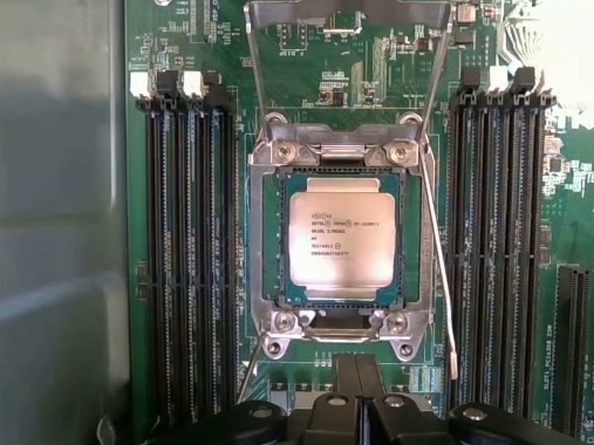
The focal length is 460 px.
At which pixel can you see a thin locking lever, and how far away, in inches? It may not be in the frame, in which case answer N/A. 450,336, 7.4 inches
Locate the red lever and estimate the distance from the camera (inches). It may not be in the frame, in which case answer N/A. N/A
